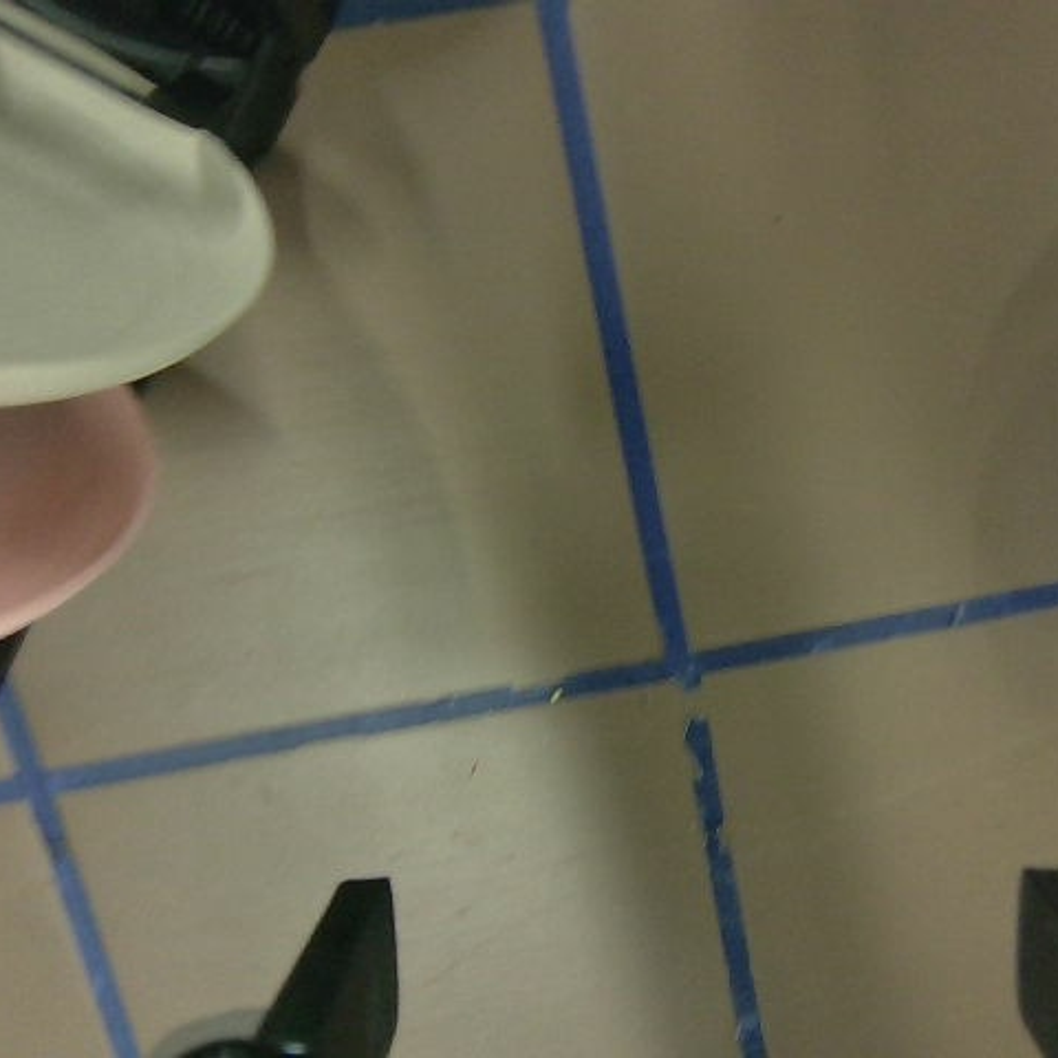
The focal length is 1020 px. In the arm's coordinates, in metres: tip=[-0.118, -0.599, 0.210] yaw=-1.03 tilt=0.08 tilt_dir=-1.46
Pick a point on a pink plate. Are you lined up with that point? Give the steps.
Pink plate: pixel (27, 497)
Where the gripper would land: (612, 603)
Error right in the picture ≈ -0.161 m
Error up in the picture ≈ 0.053 m
Picture right, in the arm's axes = (cos(yaw), sin(yaw)) = (cos(-1.03), sin(-1.03)) = (0.515, -0.857)
Picture up, in the arm's axes = (-sin(yaw), cos(yaw)) = (0.857, 0.515)
Move = error right × picture right + error up × picture up = -0.161 × (0.515, -0.857) + 0.053 × (0.857, 0.515) = (-0.037, 0.165) m
Goal = tip + move = (-0.118, -0.599) + (-0.037, 0.165) = (-0.155, -0.434) m
Distance to move = √((-0.037)² + 0.165²) = 0.169 m
Lined up (within 0.02 m)? 0.169 ≥ 0.02, so no
